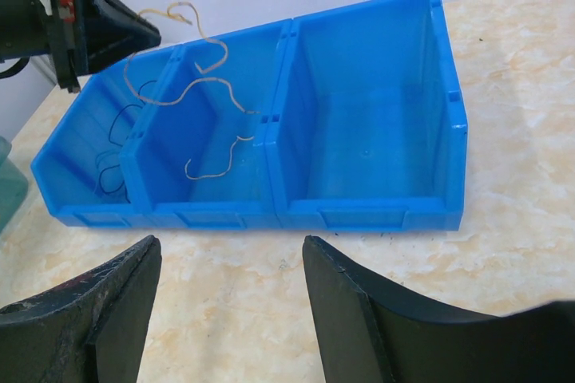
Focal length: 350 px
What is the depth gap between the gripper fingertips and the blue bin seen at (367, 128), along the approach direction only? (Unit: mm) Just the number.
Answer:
247
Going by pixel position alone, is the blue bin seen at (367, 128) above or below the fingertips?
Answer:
above
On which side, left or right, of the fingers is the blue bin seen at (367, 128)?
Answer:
right
